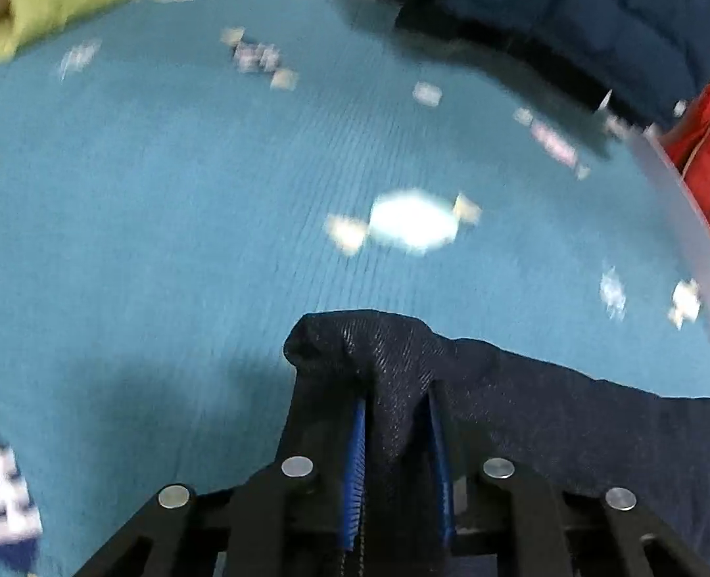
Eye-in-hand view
Quick sanity check: the spot at pixel 450,11 more than 300 millimetres out from the camera? Write 1 for yes and 0 for no.
Answer: 1
I'm checking: the spot at pixel 499,62 further than 1400 millimetres from the camera? Write 1 for yes and 0 for no.
Answer: 0
What's the depth to the spot at pixel 549,119 in millimeters?
Answer: 694
Check: the spot at pixel 276,290 nearer than 230 millimetres to camera? Write 1 for yes and 0 for no.
Answer: 0
Depth to the spot at pixel 559,321, please. Report lengths in millimeters.
Answer: 380
How far does the camera sit from the spot at pixel 272,198 in millimeters?
Answer: 346
distance camera the spot at pixel 232,139
Report lengths in millimeters.
Answer: 371
